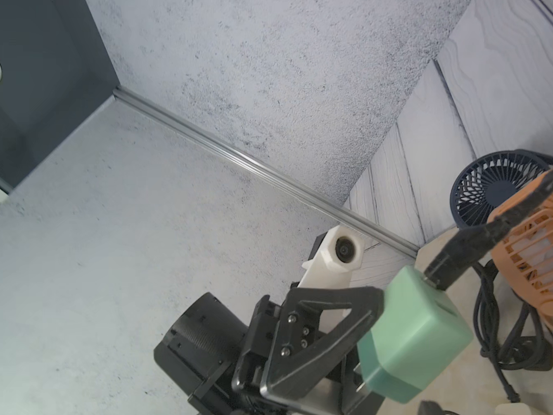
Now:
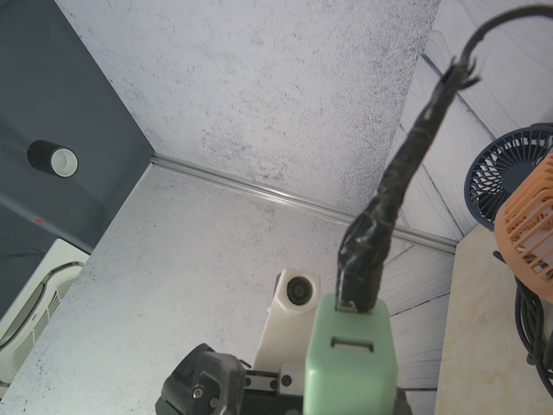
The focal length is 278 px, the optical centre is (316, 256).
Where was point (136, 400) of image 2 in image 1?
[63, 359]
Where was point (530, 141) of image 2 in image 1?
[510, 164]
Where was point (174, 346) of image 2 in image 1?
[119, 304]
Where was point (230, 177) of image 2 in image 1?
[206, 134]
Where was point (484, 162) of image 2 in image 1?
[469, 174]
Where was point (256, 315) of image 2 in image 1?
[217, 285]
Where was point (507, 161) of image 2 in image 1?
[490, 177]
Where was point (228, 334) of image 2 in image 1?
[184, 300]
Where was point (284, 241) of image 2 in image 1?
[256, 214]
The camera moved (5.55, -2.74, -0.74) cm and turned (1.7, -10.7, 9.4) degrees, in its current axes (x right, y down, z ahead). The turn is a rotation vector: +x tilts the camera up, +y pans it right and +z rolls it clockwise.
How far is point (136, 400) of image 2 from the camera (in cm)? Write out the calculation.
Match in image 1: (63, 359)
Lens distortion: small, but non-square pixels can throw off triangulation
Depth by eye ≈ 61.2 cm
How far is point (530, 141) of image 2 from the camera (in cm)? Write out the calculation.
Match in image 1: (510, 164)
Lens distortion: small, but non-square pixels can throw off triangulation
Depth by eye ≈ 33.1 cm
